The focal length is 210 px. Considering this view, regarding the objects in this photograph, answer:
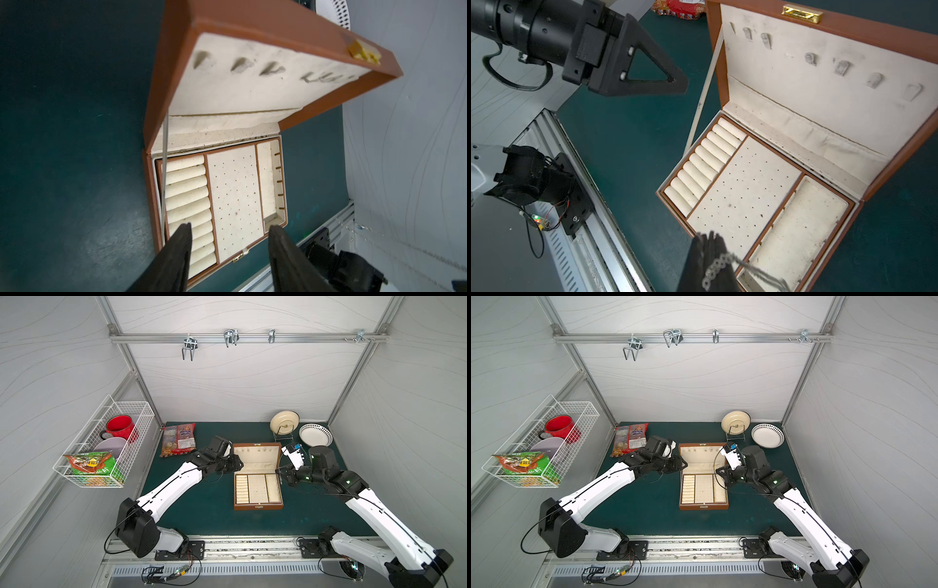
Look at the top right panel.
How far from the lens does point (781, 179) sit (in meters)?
0.296

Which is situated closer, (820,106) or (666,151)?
(820,106)

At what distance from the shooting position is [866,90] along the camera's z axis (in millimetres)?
204

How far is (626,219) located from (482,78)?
52.3 centimetres

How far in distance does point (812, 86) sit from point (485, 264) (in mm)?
742

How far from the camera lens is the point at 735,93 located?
34.2 cm

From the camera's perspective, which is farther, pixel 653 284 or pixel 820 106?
pixel 653 284

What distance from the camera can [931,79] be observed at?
168 mm

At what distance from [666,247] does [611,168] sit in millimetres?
211

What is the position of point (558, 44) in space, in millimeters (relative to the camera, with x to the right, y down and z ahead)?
(-121, -79, 171)

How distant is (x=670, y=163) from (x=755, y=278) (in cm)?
24.0

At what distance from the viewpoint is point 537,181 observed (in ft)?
1.299

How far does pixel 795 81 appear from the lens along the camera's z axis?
24.6 centimetres

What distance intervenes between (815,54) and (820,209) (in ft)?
0.587

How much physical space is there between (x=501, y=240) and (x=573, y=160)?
23.2 cm

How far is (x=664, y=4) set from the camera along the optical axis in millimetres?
609

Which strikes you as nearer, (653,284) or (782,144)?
(782,144)

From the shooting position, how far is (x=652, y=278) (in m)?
0.371

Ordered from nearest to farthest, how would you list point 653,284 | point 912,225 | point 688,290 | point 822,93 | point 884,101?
point 688,290 < point 884,101 < point 822,93 < point 912,225 < point 653,284

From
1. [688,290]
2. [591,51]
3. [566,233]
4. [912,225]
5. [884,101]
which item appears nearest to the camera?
[688,290]

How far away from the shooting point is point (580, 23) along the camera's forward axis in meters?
0.160

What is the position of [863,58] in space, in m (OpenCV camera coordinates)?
(0.142, -0.073, 0.185)

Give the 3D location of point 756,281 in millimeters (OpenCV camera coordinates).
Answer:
(64, 153, 277)
